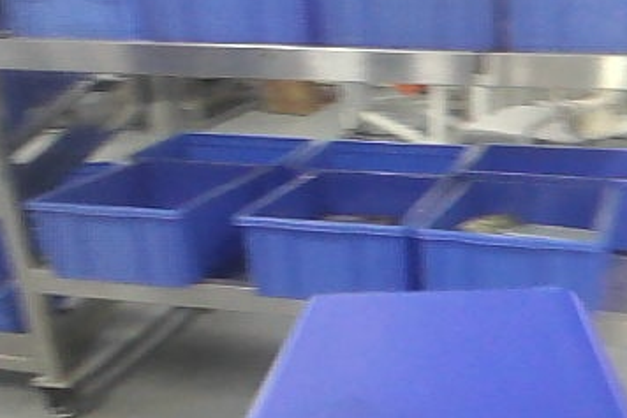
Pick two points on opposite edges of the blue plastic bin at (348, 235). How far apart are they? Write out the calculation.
Physical size ~ 33.8 cm
Edges: (243, 235), (411, 235)
Size in pixels = 411 - 243 = 168 px
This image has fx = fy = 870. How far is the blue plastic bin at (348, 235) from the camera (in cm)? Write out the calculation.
Distance = focal length * physical size / size in pixels = 870 * 33.8 / 168 = 175.0 cm
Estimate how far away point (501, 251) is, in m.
1.56
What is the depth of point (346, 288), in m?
1.69
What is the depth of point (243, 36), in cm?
167.2
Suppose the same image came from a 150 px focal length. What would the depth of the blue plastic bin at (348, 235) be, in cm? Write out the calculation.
Distance = focal length * physical size / size in pixels = 150 * 33.8 / 168 = 30.2 cm
